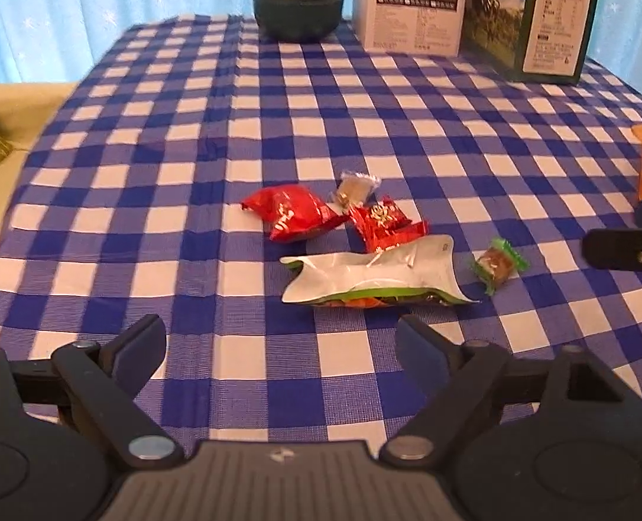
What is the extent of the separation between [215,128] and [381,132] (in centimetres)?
14.8

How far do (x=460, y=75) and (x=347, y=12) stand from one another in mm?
251

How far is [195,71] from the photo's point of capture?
0.460 m

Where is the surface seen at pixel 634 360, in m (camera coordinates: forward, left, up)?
(0.231, -0.206, -0.071)

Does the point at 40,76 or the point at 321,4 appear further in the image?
the point at 40,76

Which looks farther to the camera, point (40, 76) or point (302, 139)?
point (40, 76)

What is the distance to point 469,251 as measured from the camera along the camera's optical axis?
0.957 ft

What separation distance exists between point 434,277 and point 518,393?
0.178 meters

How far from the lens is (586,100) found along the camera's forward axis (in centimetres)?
47.7

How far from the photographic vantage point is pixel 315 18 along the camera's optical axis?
0.516m

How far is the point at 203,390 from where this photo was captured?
0.700 ft

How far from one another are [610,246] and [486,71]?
16.70 inches

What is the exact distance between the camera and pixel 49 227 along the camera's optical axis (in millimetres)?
278

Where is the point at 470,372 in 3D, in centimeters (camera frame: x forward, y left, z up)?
(8.7, -3.1, -2.4)

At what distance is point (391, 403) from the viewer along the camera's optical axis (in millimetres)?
216

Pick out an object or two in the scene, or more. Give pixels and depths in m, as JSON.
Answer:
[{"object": "green-wrapped candy", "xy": [499, 263], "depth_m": 0.271}, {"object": "white-and-green pouch", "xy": [375, 278], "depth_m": 0.247}, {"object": "small brown candy", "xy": [354, 188], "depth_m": 0.316}, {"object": "green box", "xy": [535, 0], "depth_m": 0.413}, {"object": "red packet", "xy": [294, 214], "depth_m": 0.264}]

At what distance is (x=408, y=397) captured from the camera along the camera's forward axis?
219mm

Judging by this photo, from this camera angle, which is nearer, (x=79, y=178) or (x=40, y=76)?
(x=79, y=178)
